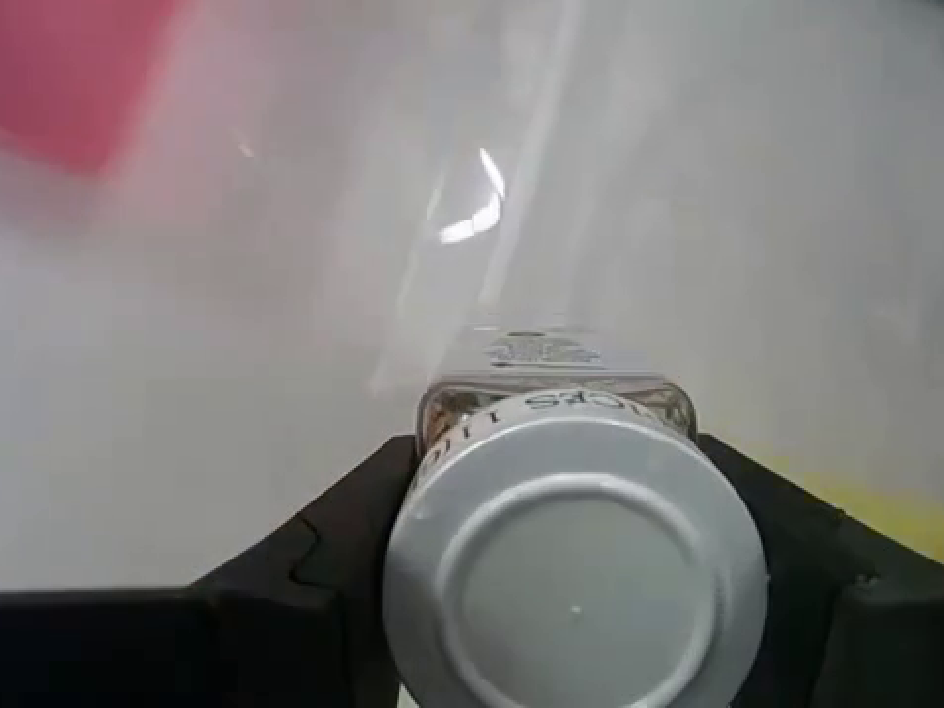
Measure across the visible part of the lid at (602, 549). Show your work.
Physical span ≈ 4.5 cm
Edge pixels: (390, 549), (762, 549)
Span in the image = 762 − 390 = 372 px
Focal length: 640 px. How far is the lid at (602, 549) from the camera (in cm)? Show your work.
Depth = focal length × physical span ÷ span in the image = 640 × 4.5 ÷ 372 = 7.7 cm
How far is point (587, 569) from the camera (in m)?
0.075
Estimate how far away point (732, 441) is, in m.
0.339
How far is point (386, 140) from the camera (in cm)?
32.1
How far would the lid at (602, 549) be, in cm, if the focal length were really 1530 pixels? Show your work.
Depth = focal length × physical span ÷ span in the image = 1530 × 4.5 ÷ 372 = 18.5 cm
